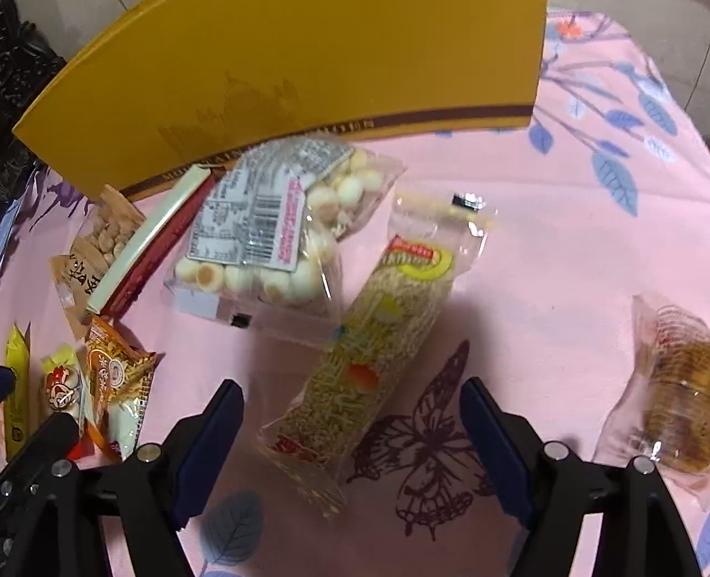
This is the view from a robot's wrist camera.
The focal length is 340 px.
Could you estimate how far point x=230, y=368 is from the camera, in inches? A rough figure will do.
6 in.
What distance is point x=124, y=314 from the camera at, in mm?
174 mm.
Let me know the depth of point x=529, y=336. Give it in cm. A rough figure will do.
12 cm.
